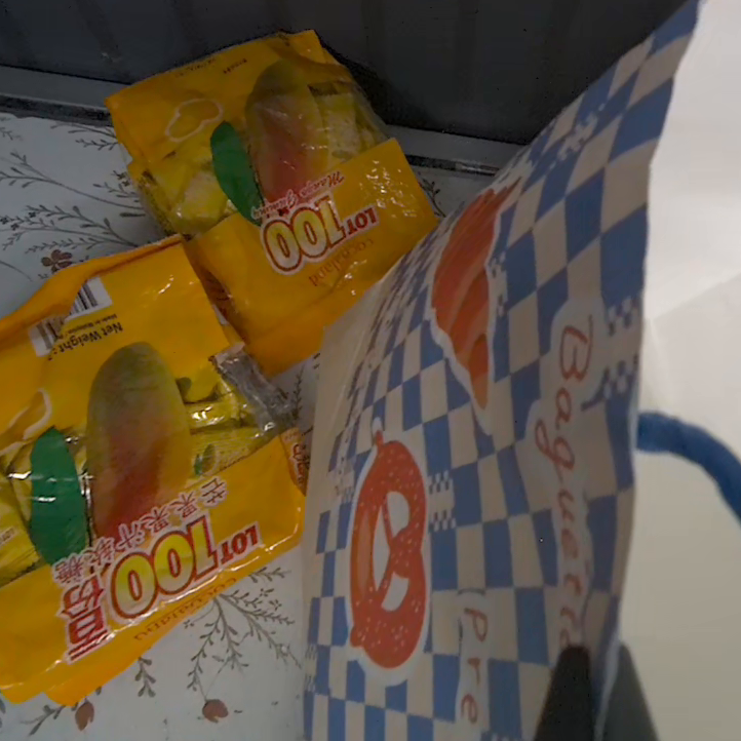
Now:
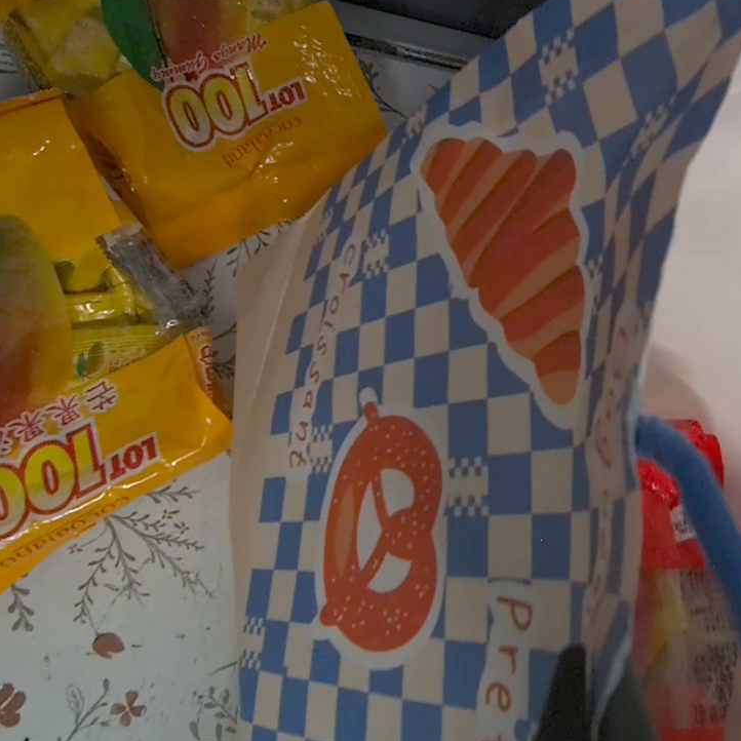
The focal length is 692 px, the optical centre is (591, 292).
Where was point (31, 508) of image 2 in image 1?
[159, 589]
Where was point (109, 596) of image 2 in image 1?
[215, 666]
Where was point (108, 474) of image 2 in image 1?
[219, 559]
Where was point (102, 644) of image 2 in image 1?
[210, 709]
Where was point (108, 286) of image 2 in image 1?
[218, 396]
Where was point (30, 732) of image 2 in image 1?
out of view
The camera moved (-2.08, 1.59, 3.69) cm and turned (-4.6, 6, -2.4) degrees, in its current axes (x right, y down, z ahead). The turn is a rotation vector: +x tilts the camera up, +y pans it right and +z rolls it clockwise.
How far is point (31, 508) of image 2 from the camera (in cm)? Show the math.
In image 1: (159, 589)
Lens distortion: small, but non-square pixels can throw off triangulation
Depth ≈ 24.7 cm
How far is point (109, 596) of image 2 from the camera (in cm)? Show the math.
In image 1: (215, 666)
Lens distortion: small, but non-square pixels can throw off triangulation
Depth ≈ 30.2 cm
